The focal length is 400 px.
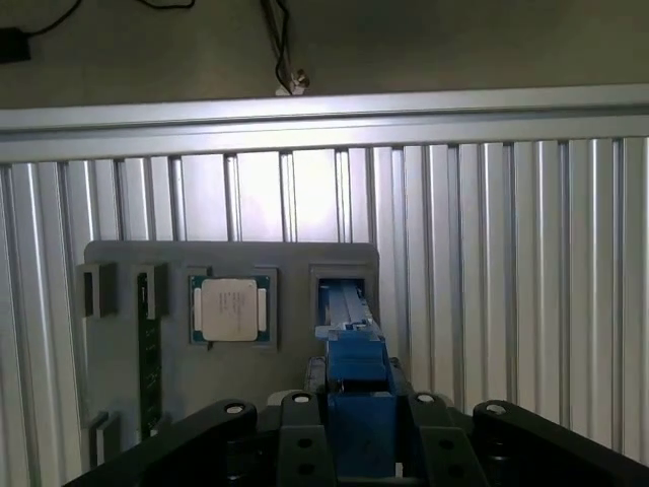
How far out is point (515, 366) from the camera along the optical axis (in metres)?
0.292

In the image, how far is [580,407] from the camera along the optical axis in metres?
0.295

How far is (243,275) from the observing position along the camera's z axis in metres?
0.272

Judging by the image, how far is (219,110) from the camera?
0.278 meters

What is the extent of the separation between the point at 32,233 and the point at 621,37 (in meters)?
1.430

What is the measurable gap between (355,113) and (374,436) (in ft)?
0.733

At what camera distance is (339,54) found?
1082 millimetres

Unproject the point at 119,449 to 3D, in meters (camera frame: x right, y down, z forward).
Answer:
(-0.145, 0.143, 0.280)

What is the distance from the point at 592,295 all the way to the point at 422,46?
0.989m

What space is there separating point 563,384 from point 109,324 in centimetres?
33.3

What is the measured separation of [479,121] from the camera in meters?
0.284

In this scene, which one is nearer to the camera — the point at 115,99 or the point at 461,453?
the point at 461,453

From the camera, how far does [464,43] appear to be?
108.5 centimetres

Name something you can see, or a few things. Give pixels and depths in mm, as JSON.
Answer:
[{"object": "blue rail", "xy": [356, 375], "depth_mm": 123}]

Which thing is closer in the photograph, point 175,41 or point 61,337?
point 61,337

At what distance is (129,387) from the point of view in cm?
28.3

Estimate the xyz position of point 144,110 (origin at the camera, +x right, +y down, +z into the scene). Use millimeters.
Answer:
(-125, -96, 277)

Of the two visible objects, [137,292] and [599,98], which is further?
[599,98]
